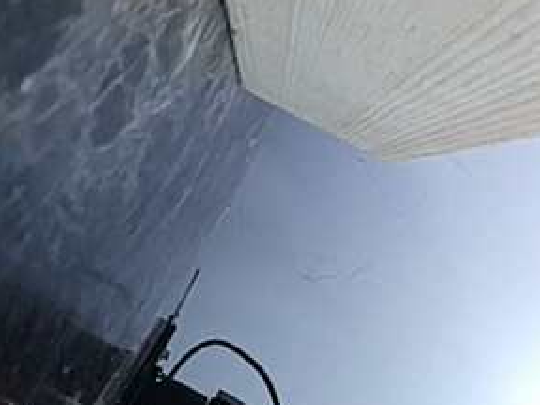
Q1. Is it pixel 89,264 or pixel 260,223 that's closer to the camera?
[A] pixel 260,223
[B] pixel 89,264
A1. [B] pixel 89,264

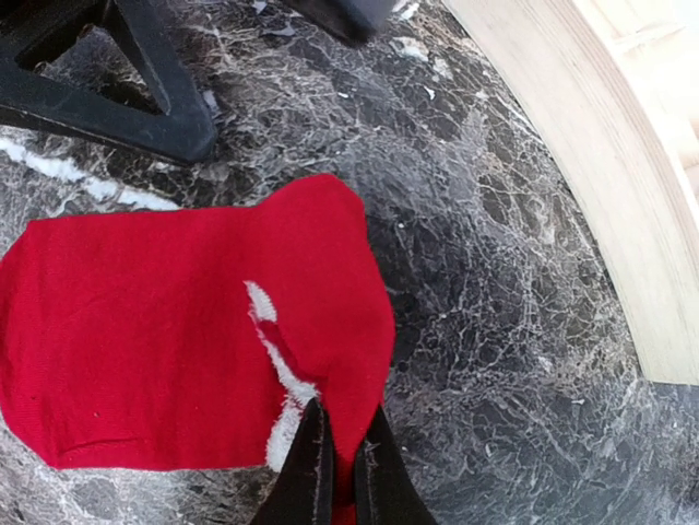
Q2. Is it pixel 635,383 or pixel 306,362 that's closer to the camera?
[A] pixel 635,383
[B] pixel 306,362
A2. [B] pixel 306,362

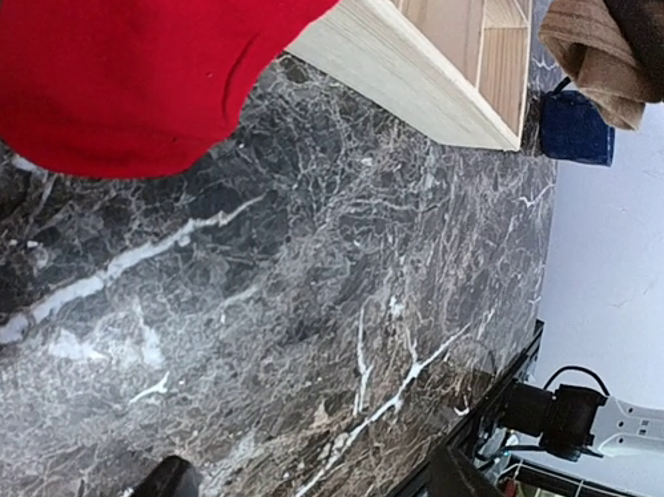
Q3. Is it pixel 354,11 or pixel 186,362 that's closer to the camera?
[A] pixel 186,362
[B] pixel 354,11
A3. [B] pixel 354,11

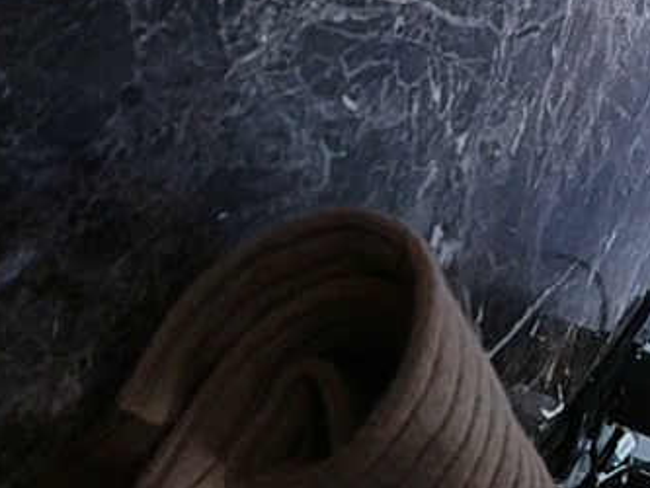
Q4. Is it pixel 202,426 or pixel 84,32 that's closer to the camera?
[A] pixel 202,426
[B] pixel 84,32
A4. [B] pixel 84,32

